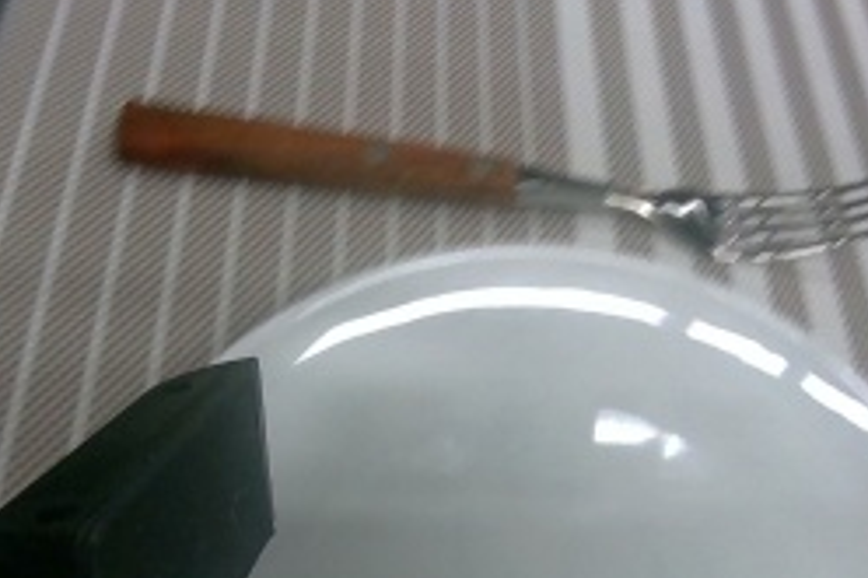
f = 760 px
Query: open gripper how much for the wooden handle at x=176, y=141? I need it in m.
Result: roughly 0.014 m
Query: How long is the wooden handle at x=176, y=141 physically? I need it in m.
Result: roughly 0.099 m
